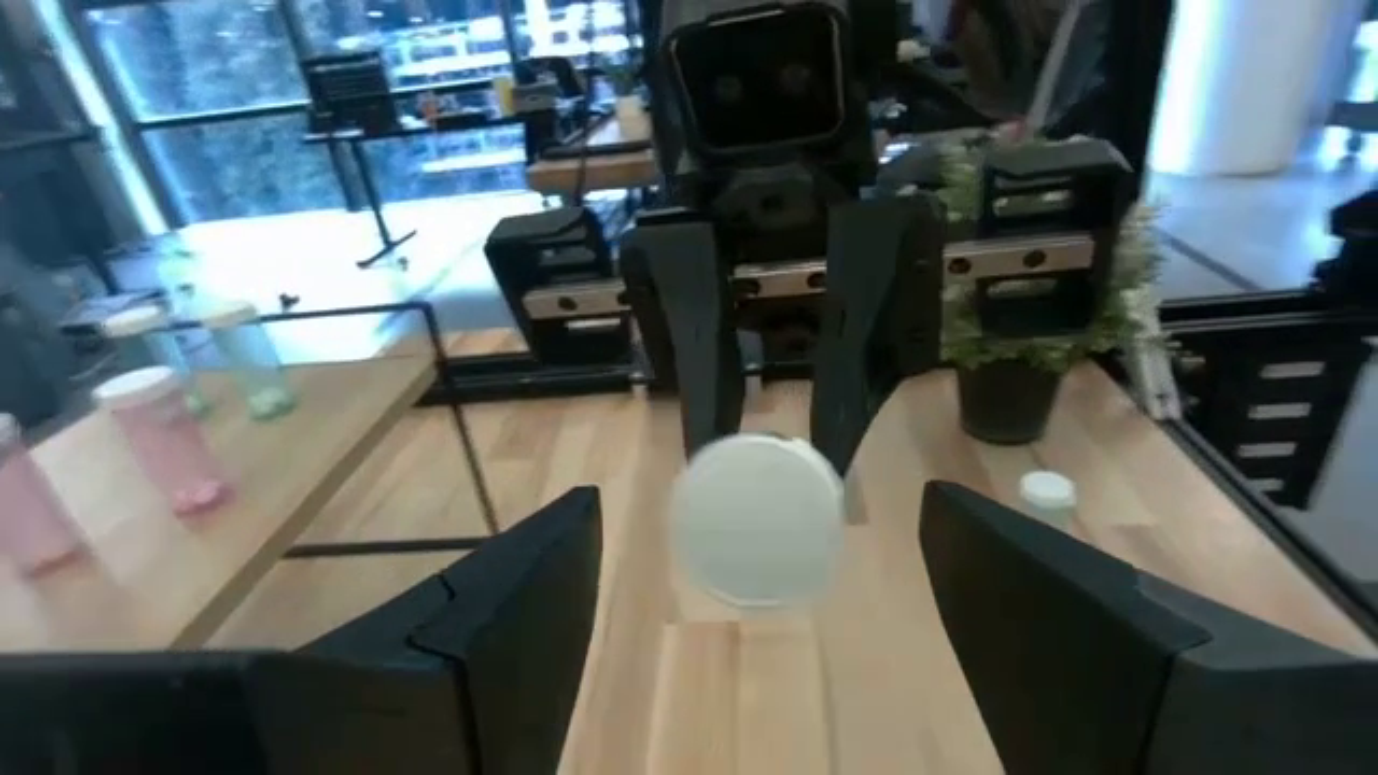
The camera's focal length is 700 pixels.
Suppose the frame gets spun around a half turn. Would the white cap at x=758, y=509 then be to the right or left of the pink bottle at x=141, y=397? Left
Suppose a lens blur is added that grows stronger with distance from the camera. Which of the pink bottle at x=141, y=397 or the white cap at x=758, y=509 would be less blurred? The white cap
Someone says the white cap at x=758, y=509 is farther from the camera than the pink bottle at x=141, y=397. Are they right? No
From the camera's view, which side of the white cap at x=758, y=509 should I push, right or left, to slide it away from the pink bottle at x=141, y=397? Left
